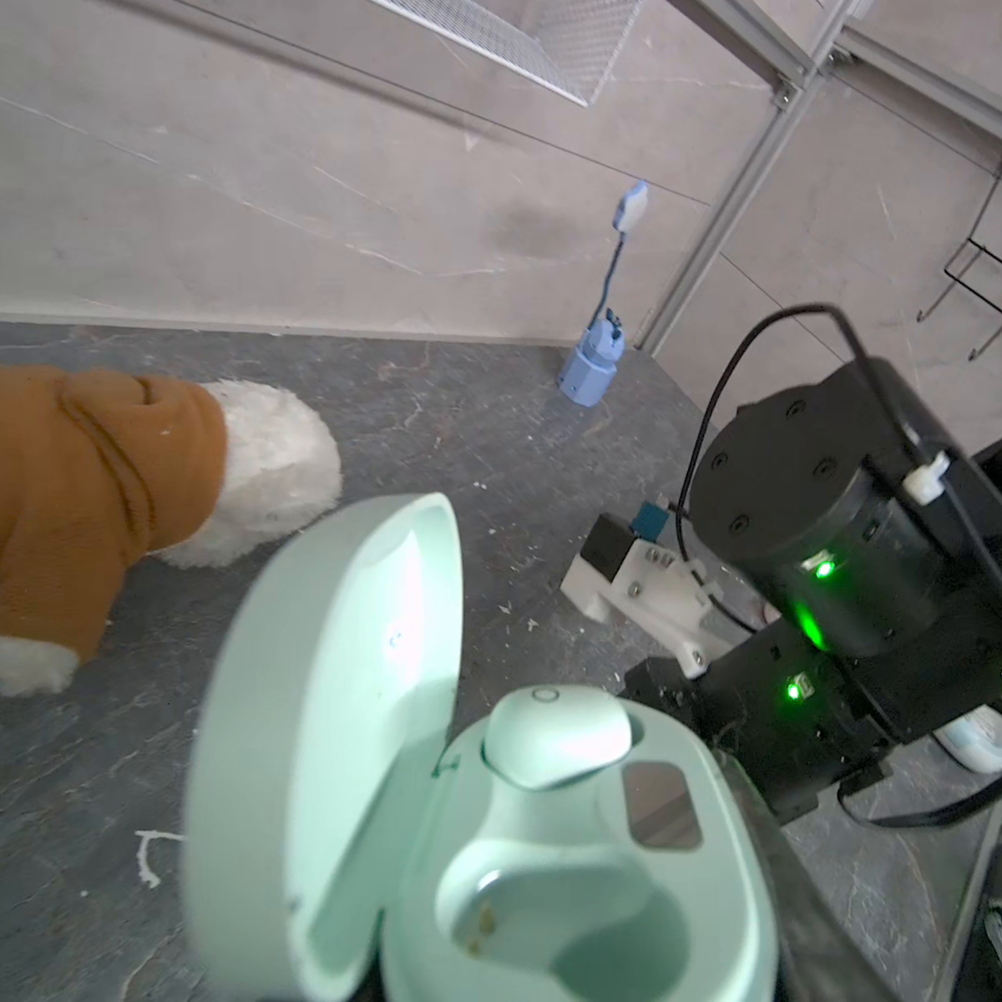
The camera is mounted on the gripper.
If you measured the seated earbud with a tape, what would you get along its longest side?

2.1 centimeters.

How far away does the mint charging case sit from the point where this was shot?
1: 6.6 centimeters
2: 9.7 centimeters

1

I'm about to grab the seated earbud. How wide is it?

1.4 centimeters.

